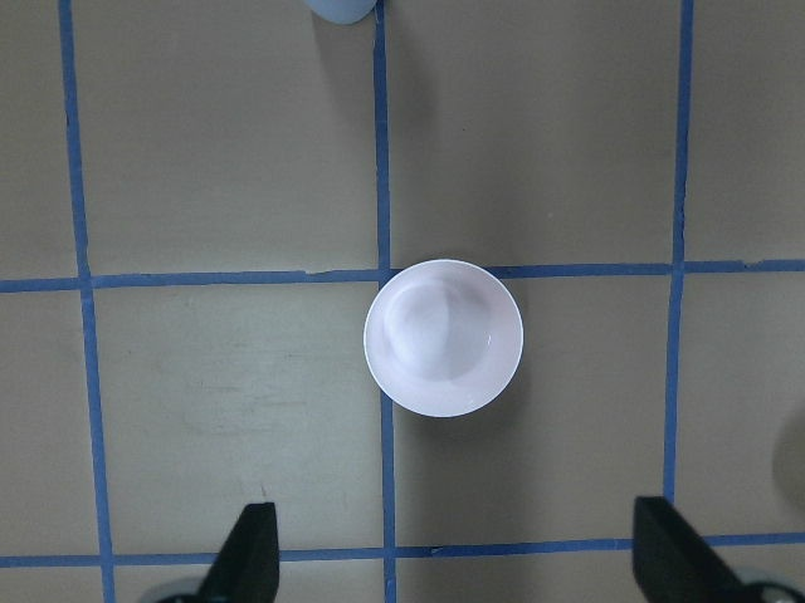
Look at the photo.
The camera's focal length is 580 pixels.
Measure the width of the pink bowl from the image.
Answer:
around 4.7 in
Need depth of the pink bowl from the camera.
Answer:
around 18.9 in
